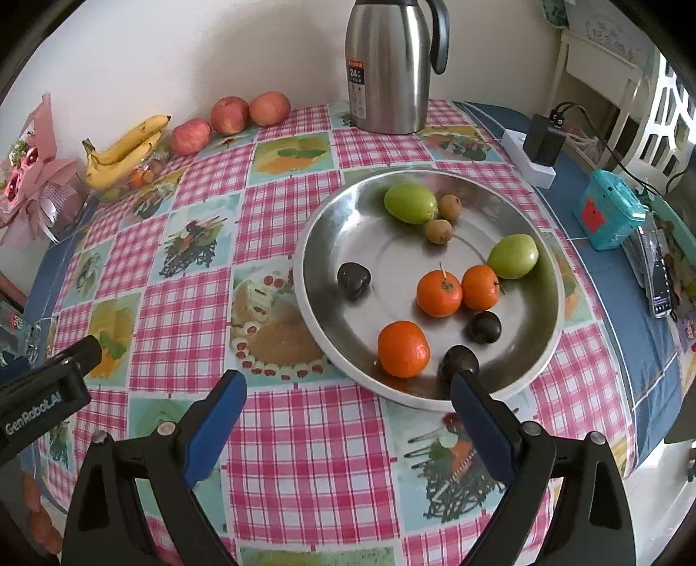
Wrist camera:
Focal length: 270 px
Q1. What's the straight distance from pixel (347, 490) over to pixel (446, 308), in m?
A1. Around 0.146 metres

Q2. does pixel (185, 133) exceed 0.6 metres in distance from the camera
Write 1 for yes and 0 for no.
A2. 0

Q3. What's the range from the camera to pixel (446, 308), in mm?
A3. Around 184 millimetres

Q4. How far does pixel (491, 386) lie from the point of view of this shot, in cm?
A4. Around 15.5 centimetres

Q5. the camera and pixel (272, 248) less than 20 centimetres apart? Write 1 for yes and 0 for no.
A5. 0

